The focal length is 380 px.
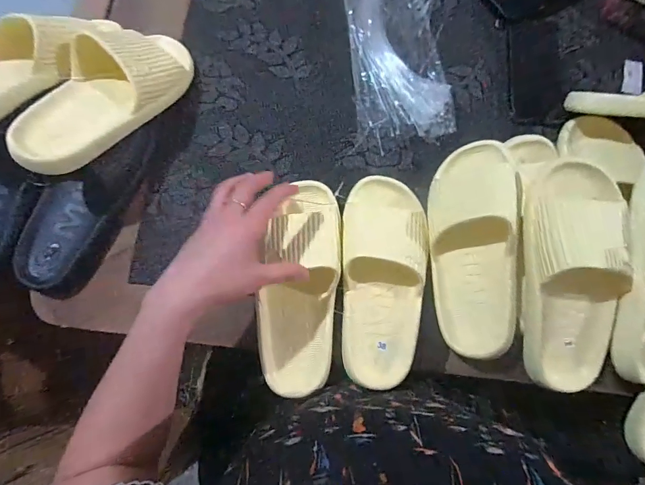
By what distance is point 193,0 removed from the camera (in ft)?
1.86

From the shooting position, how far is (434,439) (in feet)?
0.88

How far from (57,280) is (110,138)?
0.18m

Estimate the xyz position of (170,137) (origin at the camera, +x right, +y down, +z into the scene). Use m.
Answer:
(-0.205, -0.141, 0.510)

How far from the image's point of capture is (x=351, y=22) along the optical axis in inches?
20.66

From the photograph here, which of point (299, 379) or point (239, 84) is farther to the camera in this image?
point (239, 84)

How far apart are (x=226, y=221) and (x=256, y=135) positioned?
0.664 feet

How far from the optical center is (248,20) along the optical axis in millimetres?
562

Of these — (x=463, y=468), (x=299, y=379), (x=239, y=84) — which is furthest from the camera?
(x=239, y=84)

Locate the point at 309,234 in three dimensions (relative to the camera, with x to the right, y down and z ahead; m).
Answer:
(-0.015, -0.009, 0.433)

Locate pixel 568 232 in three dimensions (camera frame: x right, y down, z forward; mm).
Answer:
(262, -10, 403)

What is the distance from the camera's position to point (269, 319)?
447 millimetres

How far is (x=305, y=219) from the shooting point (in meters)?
0.44

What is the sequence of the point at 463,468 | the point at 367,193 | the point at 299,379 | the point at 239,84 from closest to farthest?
1. the point at 463,468
2. the point at 299,379
3. the point at 367,193
4. the point at 239,84

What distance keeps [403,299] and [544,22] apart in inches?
18.67

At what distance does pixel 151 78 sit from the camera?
463 mm

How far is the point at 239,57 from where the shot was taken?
1.799 ft

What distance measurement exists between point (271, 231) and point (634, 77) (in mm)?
575

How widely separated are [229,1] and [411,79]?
30.3cm

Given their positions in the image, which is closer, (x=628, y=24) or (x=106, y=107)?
(x=106, y=107)

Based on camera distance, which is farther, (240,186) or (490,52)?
(490,52)

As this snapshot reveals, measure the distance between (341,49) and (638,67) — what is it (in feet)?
1.42

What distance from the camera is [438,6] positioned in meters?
0.57
